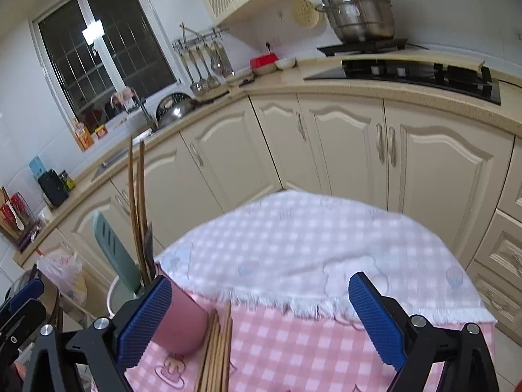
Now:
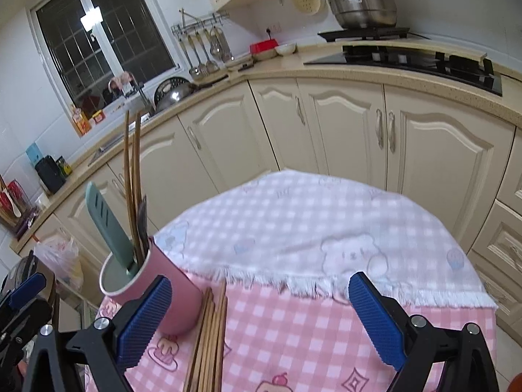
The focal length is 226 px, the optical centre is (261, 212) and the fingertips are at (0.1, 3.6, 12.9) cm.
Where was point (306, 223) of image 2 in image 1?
[309, 245]
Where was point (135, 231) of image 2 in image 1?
[141, 256]
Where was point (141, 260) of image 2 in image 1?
[147, 283]
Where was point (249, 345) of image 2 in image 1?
[254, 365]
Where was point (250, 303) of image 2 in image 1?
[255, 324]
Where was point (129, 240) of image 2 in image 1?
[136, 265]
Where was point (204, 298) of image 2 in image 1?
[210, 320]
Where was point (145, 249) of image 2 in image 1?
[151, 274]
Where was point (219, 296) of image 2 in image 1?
[224, 318]
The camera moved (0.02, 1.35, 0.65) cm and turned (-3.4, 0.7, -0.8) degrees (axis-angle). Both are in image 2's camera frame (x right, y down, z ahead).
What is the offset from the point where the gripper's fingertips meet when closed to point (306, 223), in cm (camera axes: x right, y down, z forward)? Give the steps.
Same point in image 1: (309, 245)
Lens distortion: small
Corrected for the turn = (309, 245) rotated by (3.4, -0.7, 0.8) degrees = (305, 232)
Shift in y = 232 - 223 = 9 px, too small to triangulate
Estimated depth ~ 30.1 cm
Right of the camera ~ 6.2 cm
Down from the camera ~ 1.5 cm
From the fingertips = (right, down, depth) - fingertips = (6.2, 1.5, 30.1) - (0.1, 3.6, 12.9) = (6.1, -2.1, 17.2) cm
Between the fingers? no
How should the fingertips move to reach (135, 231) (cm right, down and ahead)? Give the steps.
Same point in image 1: (141, 256)
Lens distortion: too large to triangulate
Estimated depth ~ 19.7 cm
Right of the camera ~ -12.4 cm
Down from the camera ~ 1.9 cm
From the fingertips = (right, down, depth) - fingertips = (-12.4, 1.9, 19.7) - (0.1, 3.6, 12.9) = (-12.5, -1.7, 6.8) cm
Between the fingers? no
